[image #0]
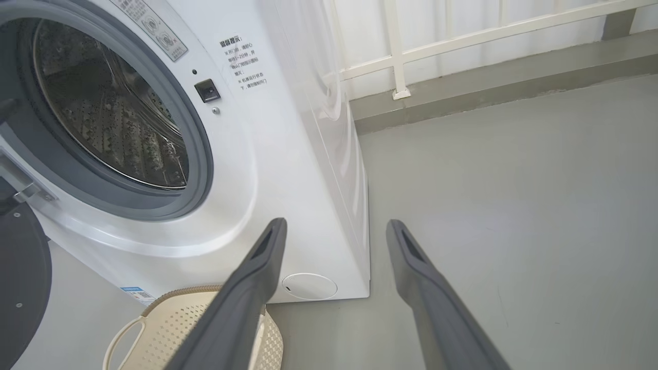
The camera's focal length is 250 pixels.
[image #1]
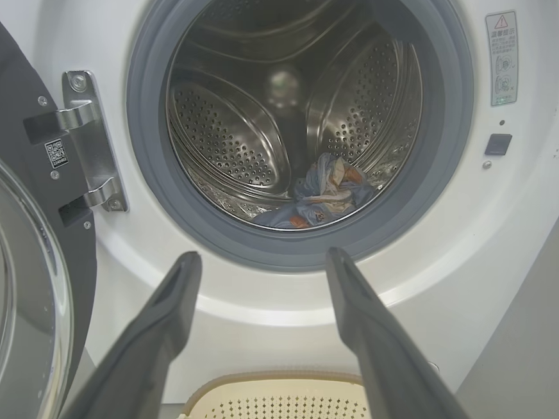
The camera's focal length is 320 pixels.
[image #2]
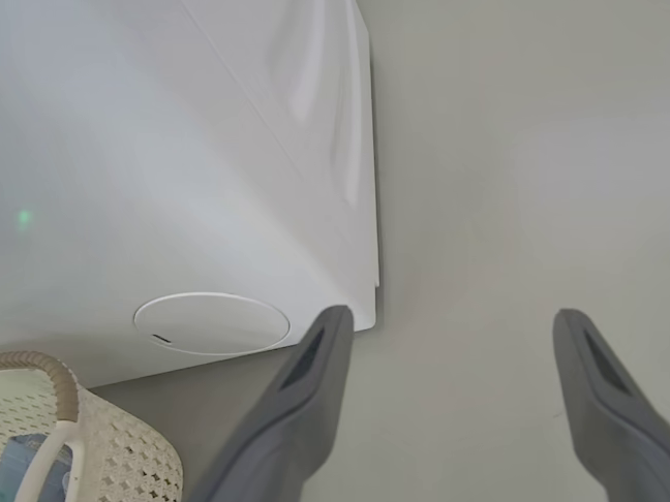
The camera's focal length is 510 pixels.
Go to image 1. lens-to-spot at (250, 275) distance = 40.7 cm.
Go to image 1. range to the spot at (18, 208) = 15.5 cm.
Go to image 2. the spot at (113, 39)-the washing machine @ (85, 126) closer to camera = The spot at (113, 39).
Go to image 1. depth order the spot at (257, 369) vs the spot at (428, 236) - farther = The spot at (257, 369).
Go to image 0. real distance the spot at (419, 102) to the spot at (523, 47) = 48.2 cm.
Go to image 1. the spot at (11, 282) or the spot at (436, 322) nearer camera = The spot at (11, 282).
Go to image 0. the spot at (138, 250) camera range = 47.5 cm.
